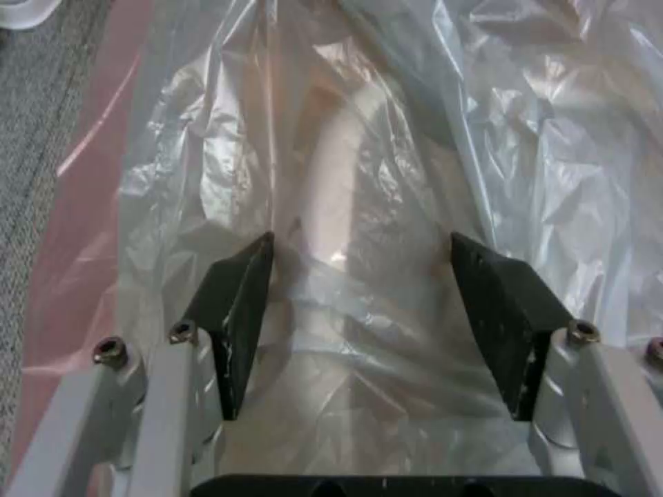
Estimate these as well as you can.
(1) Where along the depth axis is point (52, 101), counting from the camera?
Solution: Looks like 406 millimeters.
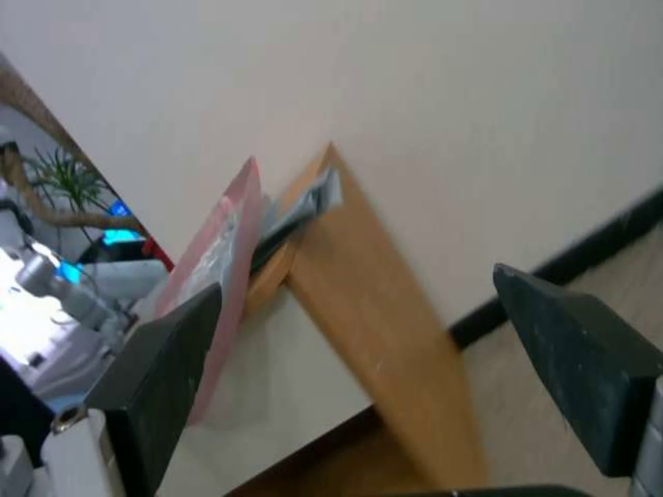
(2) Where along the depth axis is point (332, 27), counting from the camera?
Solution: Looks like 549 millimeters.
